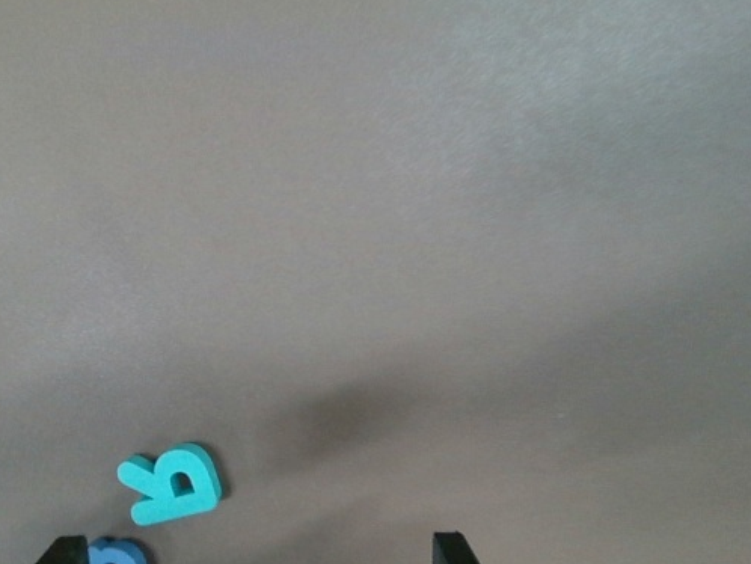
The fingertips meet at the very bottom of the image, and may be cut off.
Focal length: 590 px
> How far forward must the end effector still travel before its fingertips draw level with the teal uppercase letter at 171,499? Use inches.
About 2.0 in
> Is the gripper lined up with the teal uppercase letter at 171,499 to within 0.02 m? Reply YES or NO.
NO
